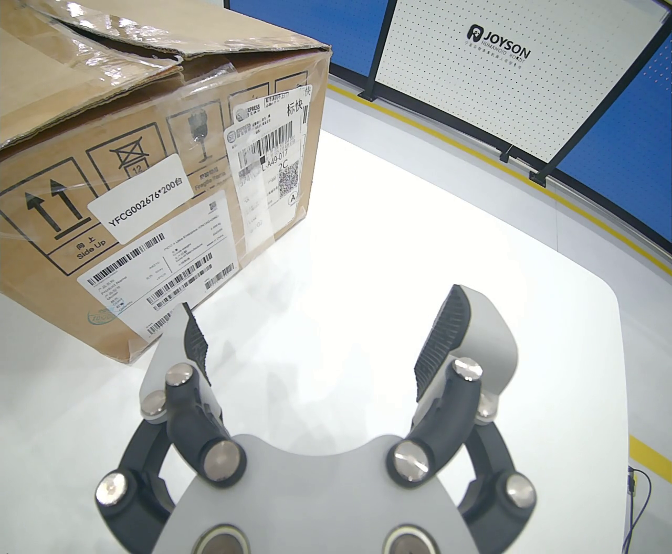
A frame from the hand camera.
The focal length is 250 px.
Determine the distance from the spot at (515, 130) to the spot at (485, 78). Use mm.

414 mm

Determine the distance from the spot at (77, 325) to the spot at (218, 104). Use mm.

143 mm

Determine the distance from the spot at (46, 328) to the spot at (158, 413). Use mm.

214 mm

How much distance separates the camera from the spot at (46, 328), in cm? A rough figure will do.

19 cm

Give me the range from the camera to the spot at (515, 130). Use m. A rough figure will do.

1.67 m

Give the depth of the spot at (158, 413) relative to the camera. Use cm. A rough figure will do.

8 cm

